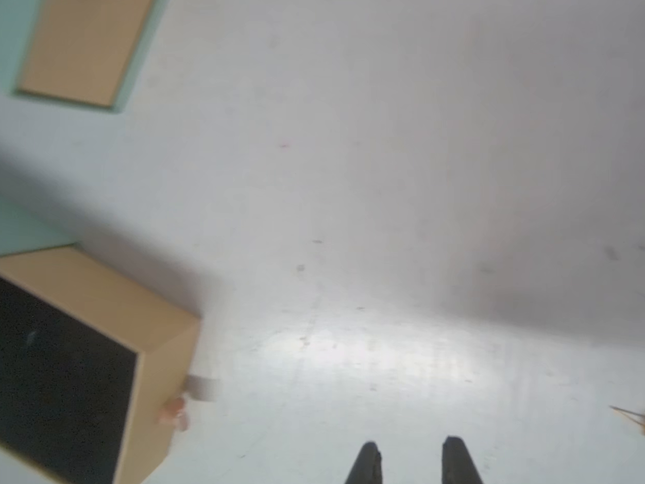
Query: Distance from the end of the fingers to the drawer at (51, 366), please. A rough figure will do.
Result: Roughly 16 centimetres.
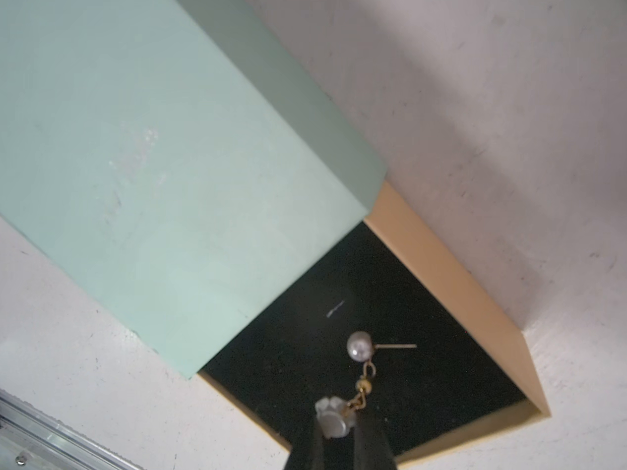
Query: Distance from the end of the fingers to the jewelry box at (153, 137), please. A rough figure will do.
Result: Roughly 8 centimetres.
